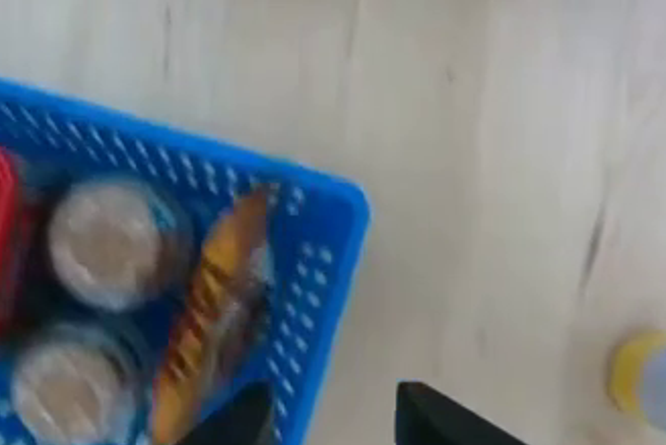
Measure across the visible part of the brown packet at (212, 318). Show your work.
Real span ≈ 2.2 cm
Opposite edges: (185, 309), (254, 333)
Span in the image = sqrt((254 - 185)^2 + (333 - 309)^2) = 73 px
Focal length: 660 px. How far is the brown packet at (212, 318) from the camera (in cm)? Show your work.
Distance from the camera = focal length * real span / span in the image = 660 * 2.2 / 73 = 19.9 cm
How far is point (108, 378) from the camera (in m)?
0.185
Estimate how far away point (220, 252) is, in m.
0.176
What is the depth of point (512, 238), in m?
0.241
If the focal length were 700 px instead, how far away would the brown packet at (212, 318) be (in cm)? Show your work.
Distance from the camera = focal length * real span / span in the image = 700 * 2.2 / 73 = 21.1 cm
